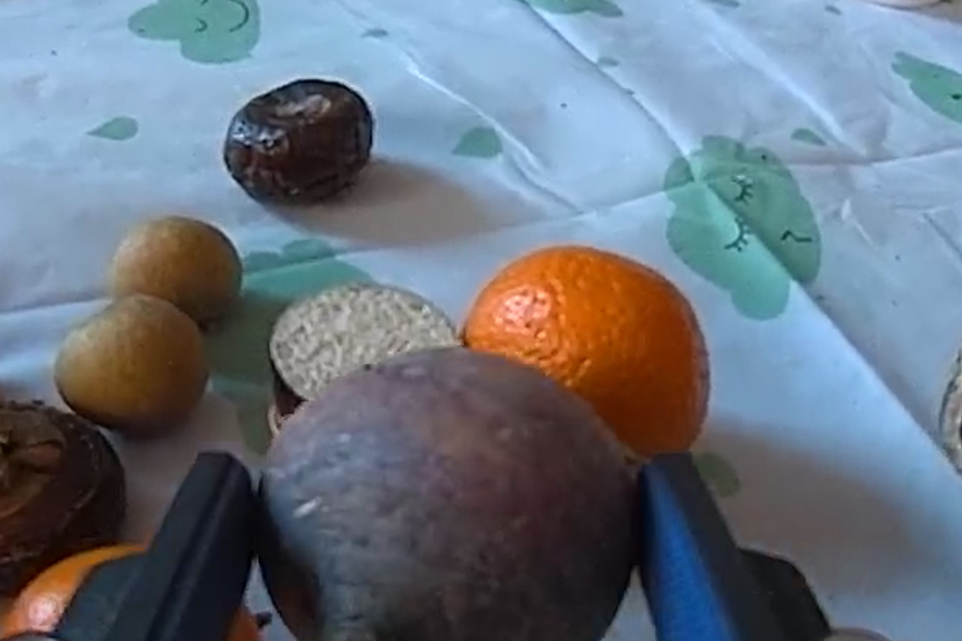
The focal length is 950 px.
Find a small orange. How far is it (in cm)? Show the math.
Position in the image: (603, 324)
Edges: (502, 271), (707, 400)
Size in pixels = sqrt((707 - 502)^2 + (400 - 271)^2) = 242 px
Physical size: about 4.3 cm
Distance from the camera = focal length * physical size / size in pixels = 950 * 4.3 / 242 = 16.9 cm
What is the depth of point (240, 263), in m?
0.20
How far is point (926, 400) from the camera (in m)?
0.20
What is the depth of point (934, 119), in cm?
30.6
